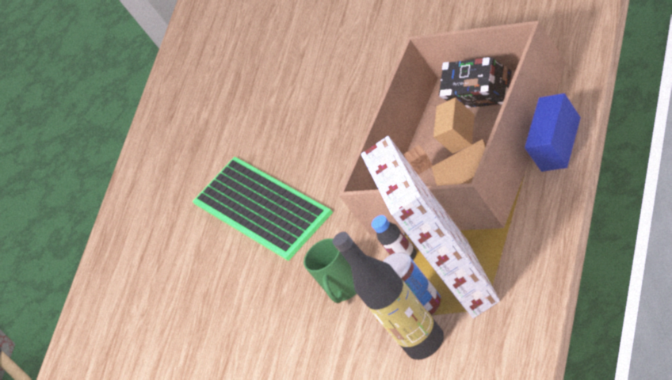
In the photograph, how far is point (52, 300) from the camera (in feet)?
17.95

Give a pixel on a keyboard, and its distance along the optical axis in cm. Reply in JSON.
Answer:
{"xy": [262, 207], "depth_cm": 401.4}

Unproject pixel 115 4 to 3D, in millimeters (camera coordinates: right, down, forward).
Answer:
(-695, -585, 6327)

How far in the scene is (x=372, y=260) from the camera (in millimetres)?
3406

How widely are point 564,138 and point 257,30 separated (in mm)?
1041

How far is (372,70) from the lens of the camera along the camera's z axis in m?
4.15

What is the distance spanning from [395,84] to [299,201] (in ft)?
1.00

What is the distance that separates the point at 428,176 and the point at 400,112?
0.15 meters

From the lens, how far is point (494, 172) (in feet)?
11.87

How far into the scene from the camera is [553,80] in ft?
12.48

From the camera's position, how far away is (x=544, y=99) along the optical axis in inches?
145.56

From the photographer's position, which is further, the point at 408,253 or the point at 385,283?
the point at 408,253

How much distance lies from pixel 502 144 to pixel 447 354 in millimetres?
411

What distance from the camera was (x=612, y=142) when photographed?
4.72m

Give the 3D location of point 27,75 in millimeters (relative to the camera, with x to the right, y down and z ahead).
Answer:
(-971, -360, 6322)

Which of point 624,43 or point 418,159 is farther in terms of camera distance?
point 624,43

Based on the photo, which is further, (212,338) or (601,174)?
(601,174)

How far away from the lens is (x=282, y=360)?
371.2cm
